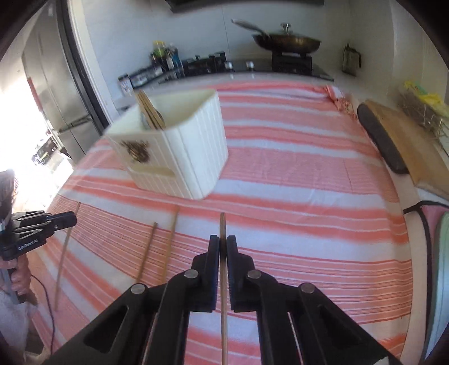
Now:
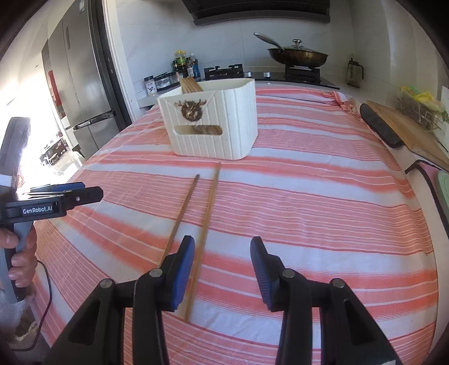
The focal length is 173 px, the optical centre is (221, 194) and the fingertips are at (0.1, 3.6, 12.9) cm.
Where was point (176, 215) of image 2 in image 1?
[136, 273]
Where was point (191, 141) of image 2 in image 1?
[147, 179]
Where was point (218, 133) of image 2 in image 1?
[171, 175]
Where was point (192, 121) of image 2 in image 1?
[141, 161]
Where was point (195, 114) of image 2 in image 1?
[142, 156]
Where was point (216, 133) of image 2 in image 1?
[169, 175]
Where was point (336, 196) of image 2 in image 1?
[310, 254]
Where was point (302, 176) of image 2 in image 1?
[271, 228]
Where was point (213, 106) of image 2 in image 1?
[158, 149]
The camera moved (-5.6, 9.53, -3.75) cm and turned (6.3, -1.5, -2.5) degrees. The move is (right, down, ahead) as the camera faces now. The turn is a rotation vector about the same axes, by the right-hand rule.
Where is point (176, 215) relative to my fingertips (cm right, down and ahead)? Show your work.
In image 1: (136, 273)
Lens distortion: too large to triangulate
Estimated depth ≈ 22.4 cm
Right of the camera ≈ -6.0 cm
Down from the camera ≈ 2.8 cm
Offset = (right, down, depth) - fingertips = (-6.0, 2.8, 22.4) - (0.1, 3.6, 12.9) = (-6.1, -0.8, 9.5) cm
Between the fingers? no
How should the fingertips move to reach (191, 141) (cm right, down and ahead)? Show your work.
In image 1: (147, 179)
Lens distortion: small
With the camera's turn undone = (147, 179) rotated by (-6.3, 1.5, 2.5) degrees = (153, 195)
Shift in y = 195 - 141 = 54 px
Pixels from centre = 195 - 194 = 1 px
Depth = (focal length × move down - pixels from centre × move ahead) / shift = (173 × 9.53 - 1 × (-3.75)) / 54 = (1648.69 - (-3.75)) / 54 = 1652.44 / 54 = 30.6 cm
Right of the camera ≈ -5.6 cm
Down from the camera ≈ -9.7 cm
Offset = (right, down, depth) - fingertips = (-5.6, -9.7, 30.6) - (0.1, 3.6, 12.9) = (-5.7, -13.3, 17.7) cm
Between the fingers? no
